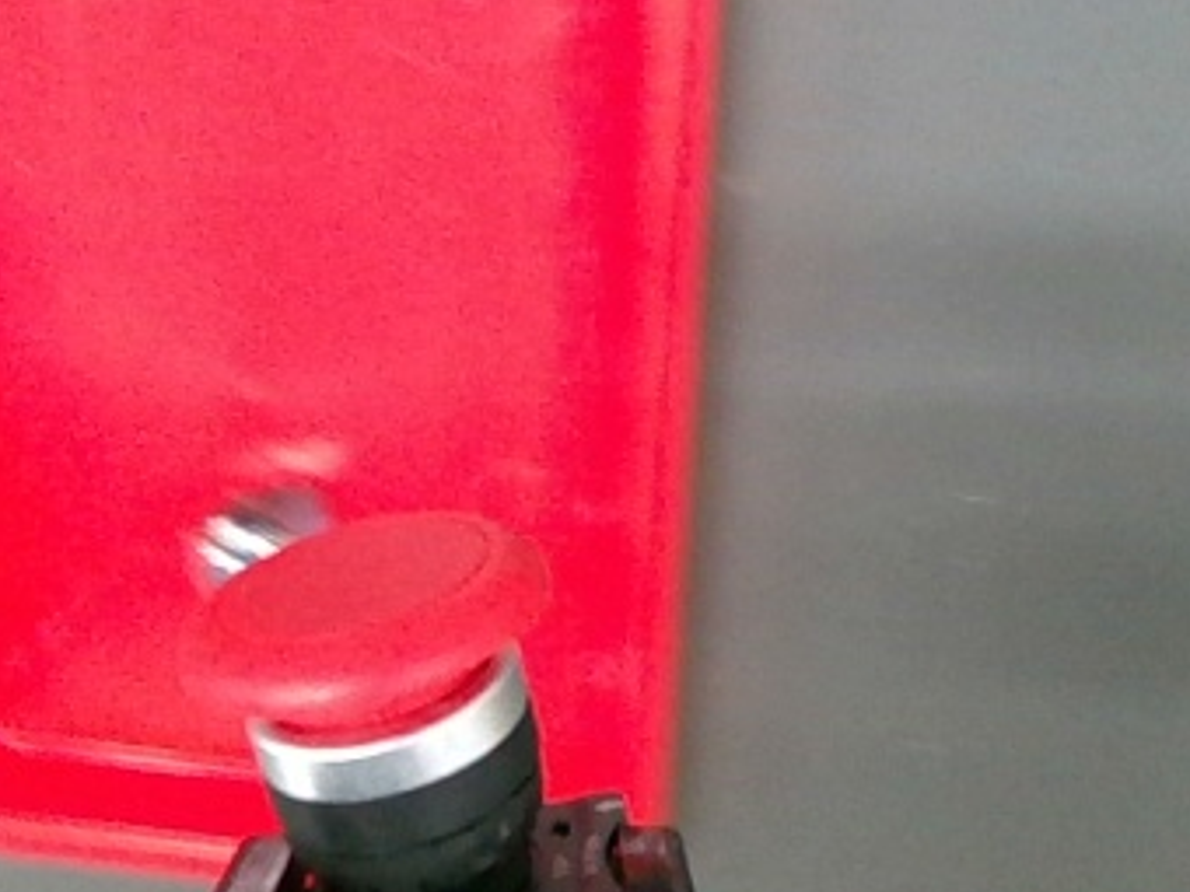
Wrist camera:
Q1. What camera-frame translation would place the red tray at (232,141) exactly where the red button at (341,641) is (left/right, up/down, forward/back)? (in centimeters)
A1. Right 7.0cm, then down 10.8cm, then back 25.5cm.

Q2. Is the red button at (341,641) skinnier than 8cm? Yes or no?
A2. Yes.

